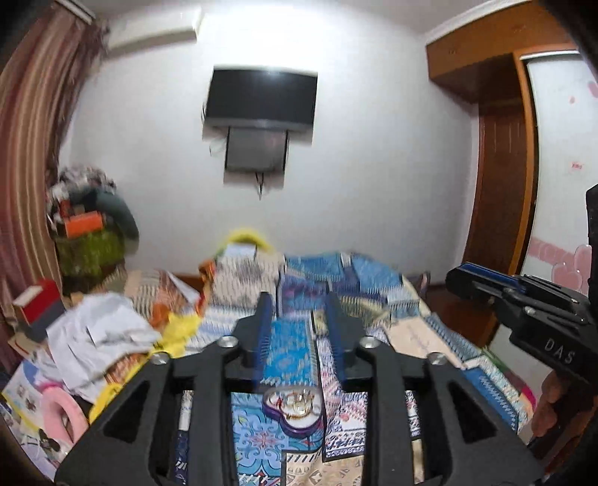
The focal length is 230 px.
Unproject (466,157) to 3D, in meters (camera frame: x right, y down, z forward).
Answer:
(1.677, -0.843, 1.757)

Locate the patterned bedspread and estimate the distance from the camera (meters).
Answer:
(287,351), 0.447 meters

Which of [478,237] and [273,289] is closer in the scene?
[273,289]

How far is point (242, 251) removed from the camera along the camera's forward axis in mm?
888

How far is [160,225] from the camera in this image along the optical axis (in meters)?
1.469

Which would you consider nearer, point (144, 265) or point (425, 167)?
point (144, 265)

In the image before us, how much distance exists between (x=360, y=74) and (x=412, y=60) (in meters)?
0.640

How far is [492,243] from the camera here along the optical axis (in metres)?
1.512

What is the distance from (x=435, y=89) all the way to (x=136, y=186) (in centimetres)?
268.5

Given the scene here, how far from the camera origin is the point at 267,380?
0.366 m

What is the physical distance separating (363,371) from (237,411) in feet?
1.119

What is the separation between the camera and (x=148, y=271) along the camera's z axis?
96.3cm

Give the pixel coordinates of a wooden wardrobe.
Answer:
(501,186)

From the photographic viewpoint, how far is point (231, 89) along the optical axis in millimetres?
1245

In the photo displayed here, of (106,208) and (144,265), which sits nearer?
(106,208)

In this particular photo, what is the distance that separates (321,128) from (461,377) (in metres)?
1.672

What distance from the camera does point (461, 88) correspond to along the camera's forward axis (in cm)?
137.0

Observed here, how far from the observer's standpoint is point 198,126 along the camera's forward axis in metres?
1.340

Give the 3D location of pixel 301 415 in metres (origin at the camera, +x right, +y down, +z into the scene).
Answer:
(0.002, 0.268, 0.279)

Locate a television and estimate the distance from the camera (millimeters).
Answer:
(261,97), 1299 millimeters

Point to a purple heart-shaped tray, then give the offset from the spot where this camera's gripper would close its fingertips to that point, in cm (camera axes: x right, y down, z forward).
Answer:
(295, 411), offset (-0.7, 23.1, 15.7)
